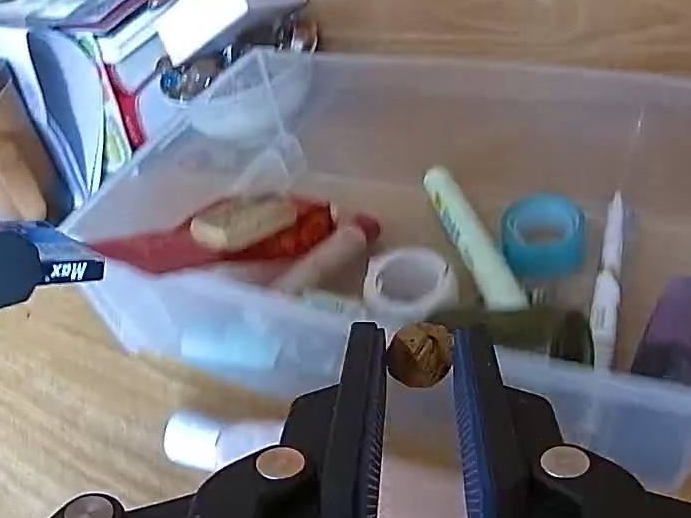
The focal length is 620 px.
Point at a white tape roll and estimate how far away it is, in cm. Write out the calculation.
Position in the image: (409, 285)
Opposite edges: (364, 284), (456, 284)
Size in pixels = 456 - 364 = 92 px
Real size ≈ 3.7 cm
Depth = focal length * real size / size in pixels = 620 * 3.7 / 92 = 24.9 cm
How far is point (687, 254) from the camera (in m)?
0.265
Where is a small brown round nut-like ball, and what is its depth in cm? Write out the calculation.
Position in the image: (420, 352)
Opposite edges: (420, 323), (420, 387)
Size in pixels = 387 - 323 = 64 px
Real size ≈ 1.4 cm
Depth = focal length * real size / size in pixels = 620 * 1.4 / 64 = 13.6 cm
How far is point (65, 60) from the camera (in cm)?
33.9
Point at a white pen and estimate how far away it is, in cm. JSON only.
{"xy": [609, 285], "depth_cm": 24.6}
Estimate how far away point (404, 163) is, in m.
0.339
